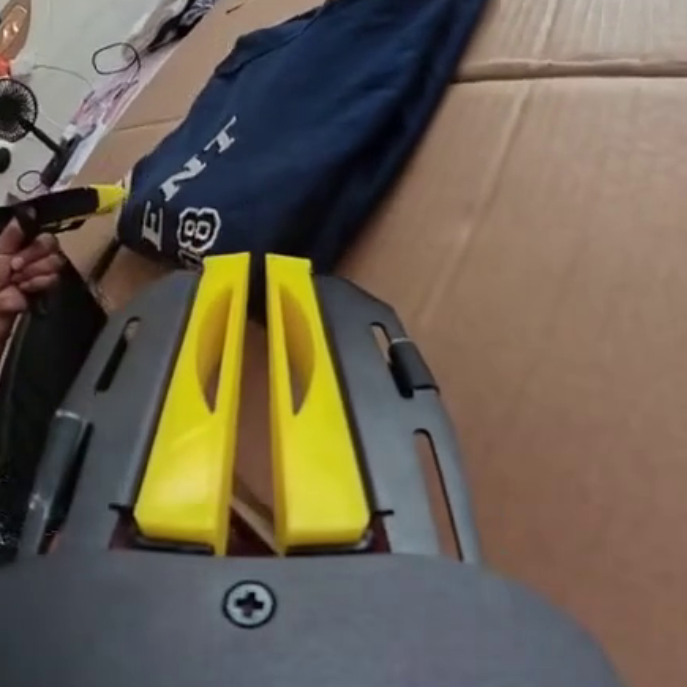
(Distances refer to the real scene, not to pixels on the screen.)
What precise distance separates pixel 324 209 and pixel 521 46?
0.20 metres

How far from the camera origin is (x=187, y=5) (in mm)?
1110

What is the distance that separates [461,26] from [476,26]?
3.1 centimetres

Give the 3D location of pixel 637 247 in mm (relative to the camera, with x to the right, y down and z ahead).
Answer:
(147, -41, 196)

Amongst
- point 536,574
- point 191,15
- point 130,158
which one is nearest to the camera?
point 536,574

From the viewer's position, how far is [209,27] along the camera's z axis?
94.0 centimetres

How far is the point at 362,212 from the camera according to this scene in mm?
292

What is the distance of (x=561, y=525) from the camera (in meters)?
0.18

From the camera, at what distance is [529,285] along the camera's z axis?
226 mm

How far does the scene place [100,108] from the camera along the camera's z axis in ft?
4.46

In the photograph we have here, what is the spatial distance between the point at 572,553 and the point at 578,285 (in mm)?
123

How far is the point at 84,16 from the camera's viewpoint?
142.5cm

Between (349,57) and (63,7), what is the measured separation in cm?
207.0

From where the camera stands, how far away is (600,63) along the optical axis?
9.09 inches

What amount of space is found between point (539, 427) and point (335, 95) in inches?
10.41

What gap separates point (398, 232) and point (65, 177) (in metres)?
1.37

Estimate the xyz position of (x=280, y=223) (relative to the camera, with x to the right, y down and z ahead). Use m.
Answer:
(-0.039, -0.077, 0.274)

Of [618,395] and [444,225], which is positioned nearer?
[618,395]

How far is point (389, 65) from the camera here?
0.29 m

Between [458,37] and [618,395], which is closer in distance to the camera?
[618,395]

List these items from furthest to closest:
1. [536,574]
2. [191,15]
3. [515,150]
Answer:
[191,15], [515,150], [536,574]

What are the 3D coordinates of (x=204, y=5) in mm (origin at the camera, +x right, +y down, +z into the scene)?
(-409, -1088, 1115)

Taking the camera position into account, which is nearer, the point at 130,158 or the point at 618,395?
the point at 618,395
